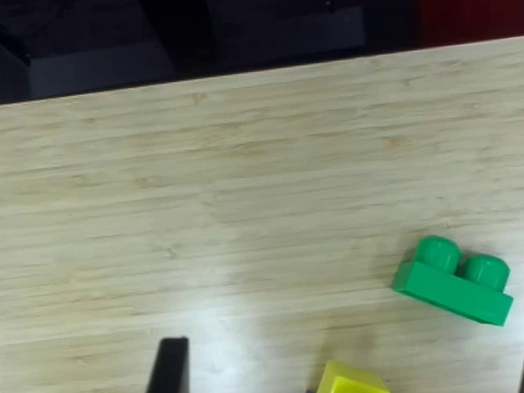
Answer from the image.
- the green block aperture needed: 7.0 cm
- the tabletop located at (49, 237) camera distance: 40.8 cm
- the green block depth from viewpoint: 37.5 cm
